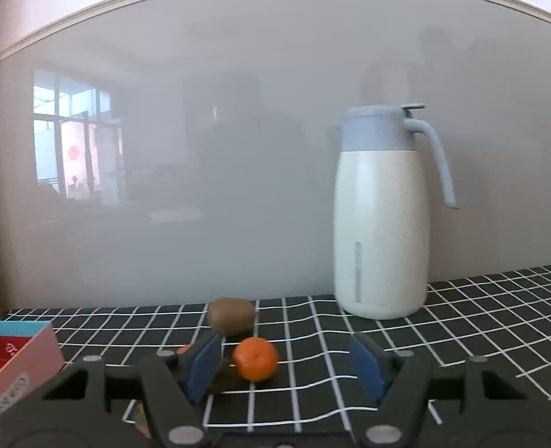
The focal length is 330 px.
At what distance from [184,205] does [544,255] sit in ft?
2.21

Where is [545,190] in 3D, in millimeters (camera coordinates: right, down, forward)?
(515, -81, 492)

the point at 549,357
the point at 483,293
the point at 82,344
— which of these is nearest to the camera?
the point at 549,357

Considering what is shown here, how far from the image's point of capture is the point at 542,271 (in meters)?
0.48

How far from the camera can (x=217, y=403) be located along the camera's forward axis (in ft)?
0.89

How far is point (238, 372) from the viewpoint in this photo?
0.29 meters

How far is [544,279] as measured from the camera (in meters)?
0.45

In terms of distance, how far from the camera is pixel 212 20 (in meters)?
0.47

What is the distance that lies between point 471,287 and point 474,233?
0.328 ft

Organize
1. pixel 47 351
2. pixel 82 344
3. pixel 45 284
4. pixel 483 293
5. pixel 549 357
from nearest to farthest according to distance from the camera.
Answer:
pixel 549 357 < pixel 47 351 < pixel 82 344 < pixel 483 293 < pixel 45 284

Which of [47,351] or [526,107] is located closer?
[47,351]

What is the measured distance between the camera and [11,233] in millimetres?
521

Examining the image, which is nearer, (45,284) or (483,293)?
(483,293)

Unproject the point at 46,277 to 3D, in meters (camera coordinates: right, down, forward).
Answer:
(-0.441, 0.089, 0.531)

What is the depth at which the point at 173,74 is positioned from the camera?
0.48 meters

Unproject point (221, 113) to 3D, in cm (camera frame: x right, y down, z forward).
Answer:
(-8.2, -16.9, 49.2)

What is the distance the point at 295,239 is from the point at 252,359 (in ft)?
0.82

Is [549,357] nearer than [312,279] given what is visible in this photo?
Yes

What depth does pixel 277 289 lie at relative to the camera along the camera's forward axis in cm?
52.4

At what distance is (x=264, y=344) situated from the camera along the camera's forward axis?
0.30m

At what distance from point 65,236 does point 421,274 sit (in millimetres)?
579

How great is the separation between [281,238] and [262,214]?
0.05 m

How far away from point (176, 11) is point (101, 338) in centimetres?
51.9
